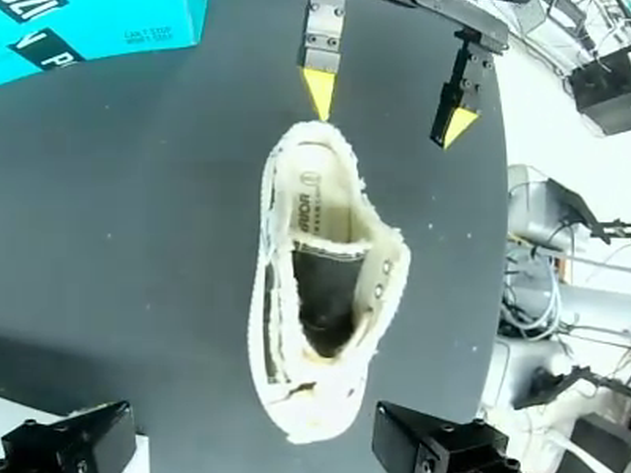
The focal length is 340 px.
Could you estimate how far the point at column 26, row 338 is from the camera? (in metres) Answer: 0.231 m from the camera.
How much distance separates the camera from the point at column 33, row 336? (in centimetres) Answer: About 23.3 cm from the camera.
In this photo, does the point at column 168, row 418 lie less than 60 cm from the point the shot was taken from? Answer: Yes
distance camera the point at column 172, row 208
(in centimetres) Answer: Approximately 27.6 cm.
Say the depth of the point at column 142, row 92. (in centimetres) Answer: Approximately 27.7 cm.
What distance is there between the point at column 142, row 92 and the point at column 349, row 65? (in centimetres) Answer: It's about 21.1 cm.
